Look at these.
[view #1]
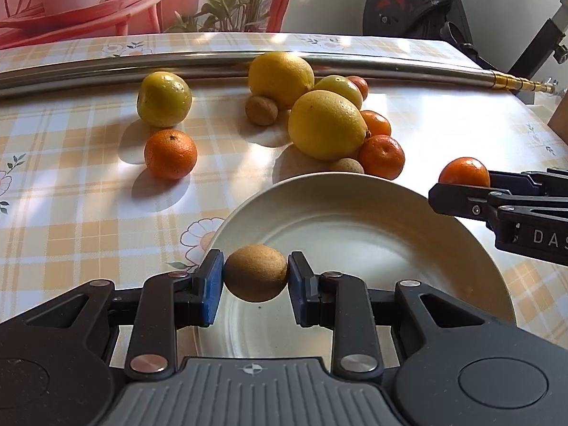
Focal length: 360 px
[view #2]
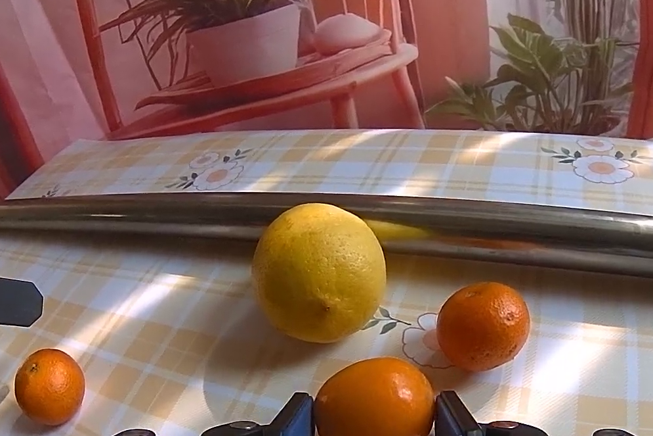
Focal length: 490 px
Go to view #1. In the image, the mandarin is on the left.
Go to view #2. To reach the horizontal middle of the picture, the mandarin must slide right.
